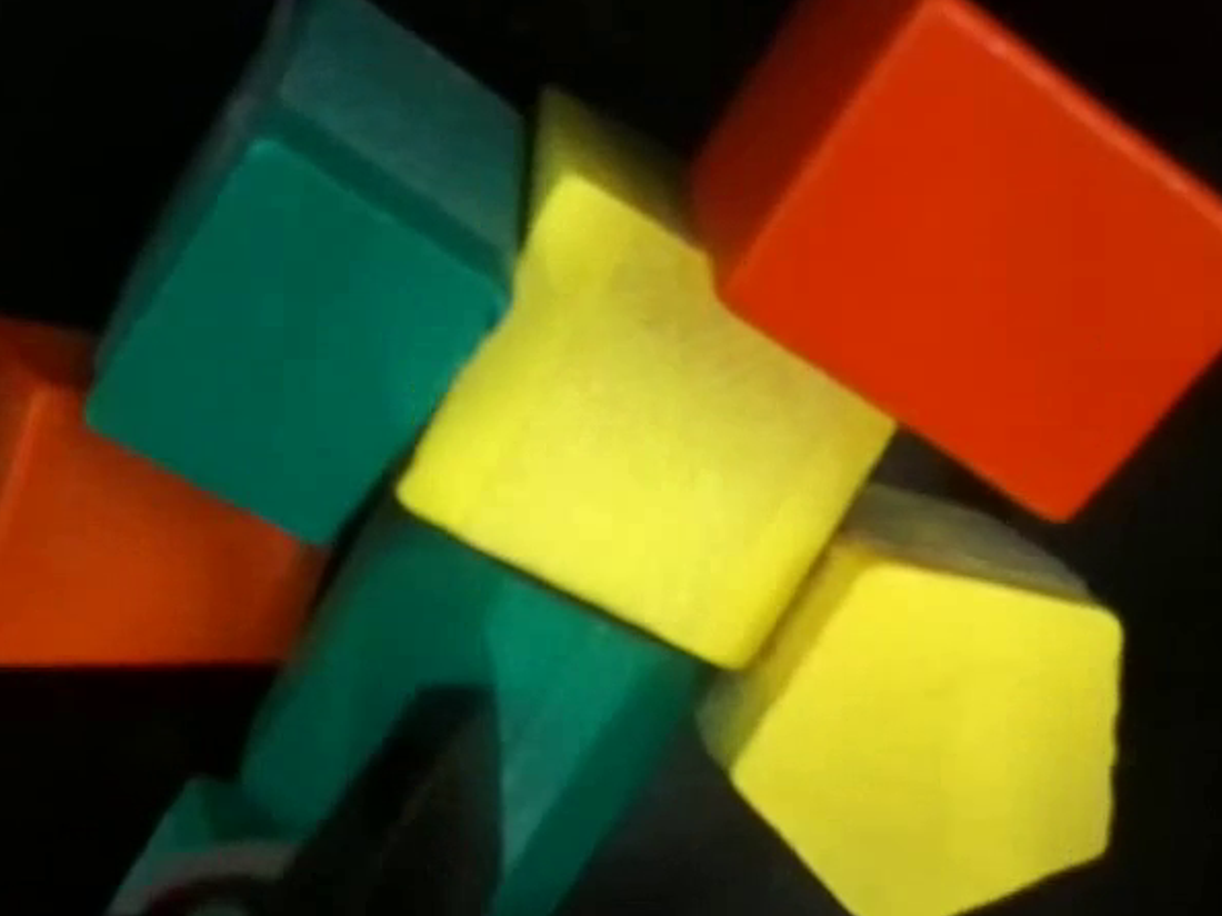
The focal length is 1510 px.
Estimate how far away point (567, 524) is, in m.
0.142
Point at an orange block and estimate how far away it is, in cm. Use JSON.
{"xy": [101, 537], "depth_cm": 13.9}
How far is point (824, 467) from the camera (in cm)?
14.2
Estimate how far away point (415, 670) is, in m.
0.147
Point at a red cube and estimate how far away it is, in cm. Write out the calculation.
Pixel: (1015, 249)
Edges: (847, 387), (1081, 90)
Apparent span = sqrt((1081 - 847)**2 + (387 - 90)**2) = 378 px
Physical span ~ 2.9 cm
Distance from the camera = focal length * physical span / apparent span = 1510 * 2.9 / 378 = 11.6 cm
